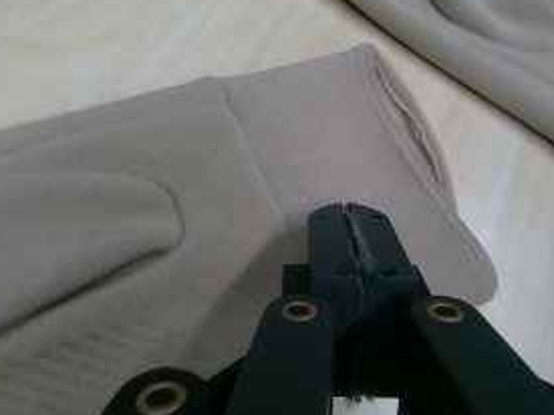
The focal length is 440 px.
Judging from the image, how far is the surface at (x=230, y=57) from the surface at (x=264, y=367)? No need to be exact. ~11cm
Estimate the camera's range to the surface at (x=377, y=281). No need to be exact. ~8cm
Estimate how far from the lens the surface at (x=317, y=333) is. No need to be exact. ~7cm
